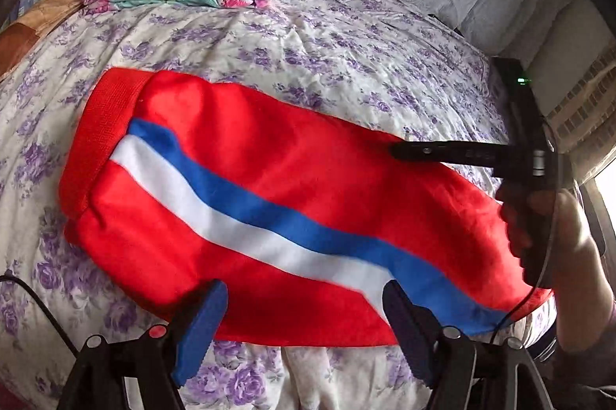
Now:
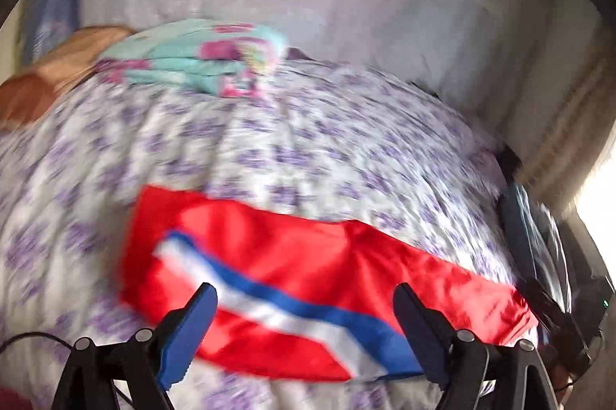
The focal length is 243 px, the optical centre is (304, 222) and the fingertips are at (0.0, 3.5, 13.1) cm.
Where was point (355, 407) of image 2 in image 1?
[396, 379]
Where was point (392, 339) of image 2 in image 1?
[443, 286]
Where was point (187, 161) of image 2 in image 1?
[175, 60]
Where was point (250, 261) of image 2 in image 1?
[253, 170]
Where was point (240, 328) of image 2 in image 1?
[240, 272]
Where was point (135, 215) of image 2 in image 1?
[85, 107]
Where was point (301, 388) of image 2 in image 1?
[326, 356]
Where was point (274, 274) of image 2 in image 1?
[287, 191]
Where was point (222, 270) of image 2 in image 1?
[212, 184]
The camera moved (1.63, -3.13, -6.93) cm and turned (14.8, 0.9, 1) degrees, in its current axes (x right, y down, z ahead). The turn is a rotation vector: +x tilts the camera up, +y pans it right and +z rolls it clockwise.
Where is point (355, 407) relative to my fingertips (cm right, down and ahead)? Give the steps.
In image 1: (396, 379)
Lens distortion: too large to triangulate
Depth by eye ≈ 17.4 cm
Right of the camera ≈ 4.7 cm
Down from the camera ≈ 17.2 cm
From the fingertips = (right, down, depth) − fingertips = (4.7, 17.2, 17.4) − (0.0, 3.5, 13.1) = (4.7, 13.7, 4.3) cm
Between the fingers? no
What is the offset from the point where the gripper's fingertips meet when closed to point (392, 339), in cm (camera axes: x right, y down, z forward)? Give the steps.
In image 1: (443, 286)
Lens distortion: too large to triangulate
Depth by eye ≈ 21.3 cm
Right of the camera ≈ 8.8 cm
Down from the camera ≈ 11.8 cm
From the fingertips = (right, down, depth) − fingertips = (8.8, 11.8, 21.3) − (0.0, 3.5, 13.1) = (8.8, 8.3, 8.2) cm
Between the fingers? no
